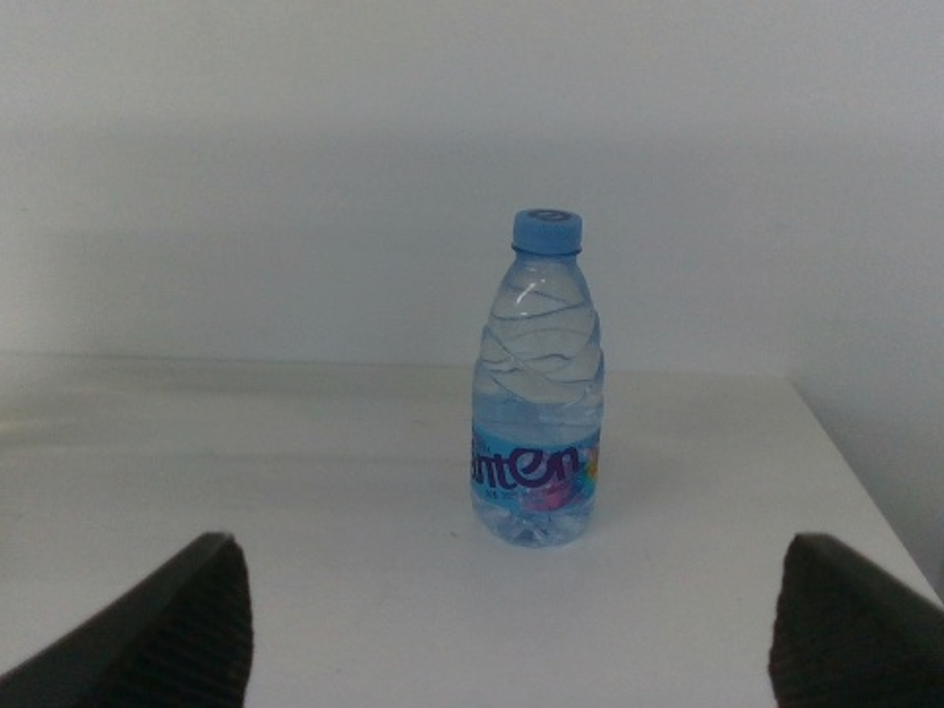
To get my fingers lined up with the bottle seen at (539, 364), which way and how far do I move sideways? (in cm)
2.4 centimeters right
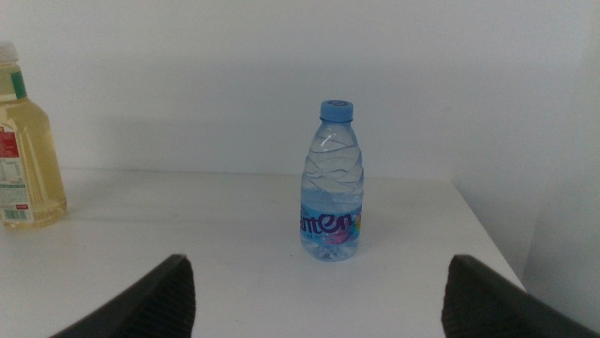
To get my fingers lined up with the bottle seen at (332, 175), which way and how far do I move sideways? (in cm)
2.4 centimeters right
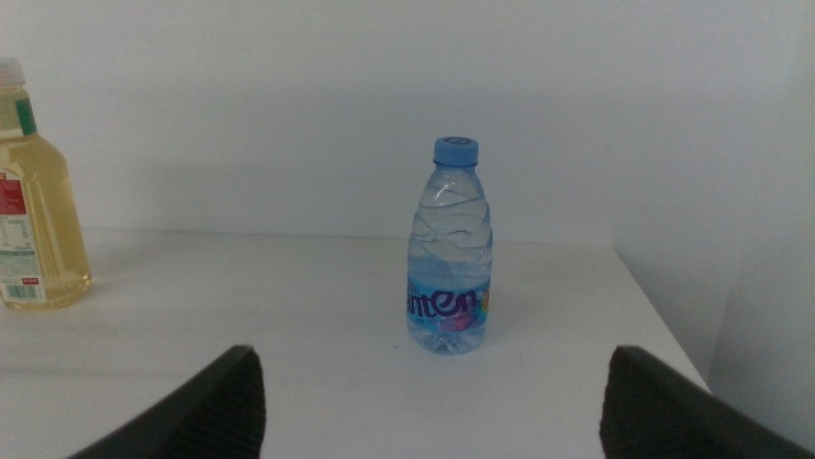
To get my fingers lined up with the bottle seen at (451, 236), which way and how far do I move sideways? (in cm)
2.4 centimeters right
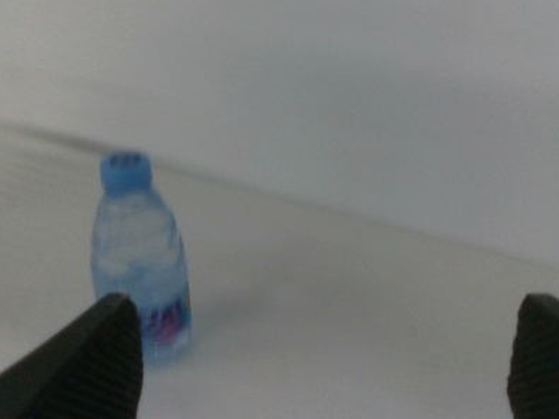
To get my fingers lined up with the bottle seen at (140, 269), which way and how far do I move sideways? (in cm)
11.0 centimeters left
